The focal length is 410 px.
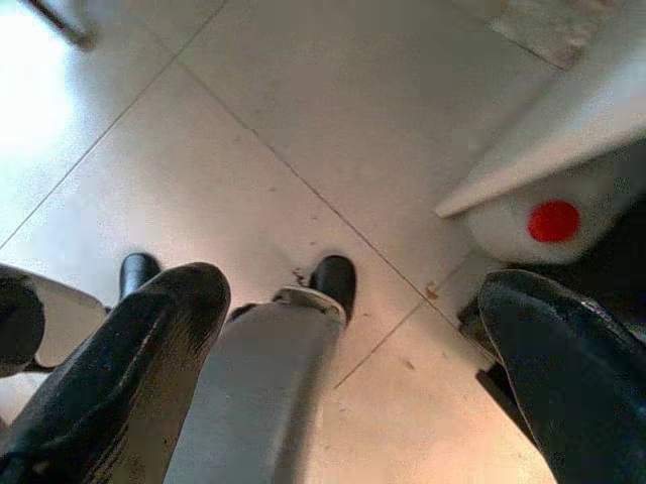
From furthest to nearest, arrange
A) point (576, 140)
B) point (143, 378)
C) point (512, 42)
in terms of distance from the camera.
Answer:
point (512, 42)
point (576, 140)
point (143, 378)

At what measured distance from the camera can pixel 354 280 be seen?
2.107ft

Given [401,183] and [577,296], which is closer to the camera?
[577,296]

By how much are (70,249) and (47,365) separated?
1.354 feet

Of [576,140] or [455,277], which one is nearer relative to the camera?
[576,140]

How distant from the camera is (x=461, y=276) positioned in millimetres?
629

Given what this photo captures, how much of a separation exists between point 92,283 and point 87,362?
2.358 feet

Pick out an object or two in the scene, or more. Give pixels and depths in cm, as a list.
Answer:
- tiled floor [262,131]: 66.4 cm
- red cap [553,220]: 42.8 cm

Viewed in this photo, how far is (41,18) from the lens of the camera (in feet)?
2.300

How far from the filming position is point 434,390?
636 mm

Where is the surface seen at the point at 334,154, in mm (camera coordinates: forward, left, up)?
(651, -17, 132)

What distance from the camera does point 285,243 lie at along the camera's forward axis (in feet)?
2.161

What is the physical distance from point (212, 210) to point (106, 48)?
338 mm

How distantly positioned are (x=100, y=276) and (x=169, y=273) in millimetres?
690

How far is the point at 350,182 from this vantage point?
25.54 inches

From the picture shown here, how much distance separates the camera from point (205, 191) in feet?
2.202

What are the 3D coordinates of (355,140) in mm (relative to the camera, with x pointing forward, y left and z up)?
(648, -50, 154)

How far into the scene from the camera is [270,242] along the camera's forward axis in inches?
26.01
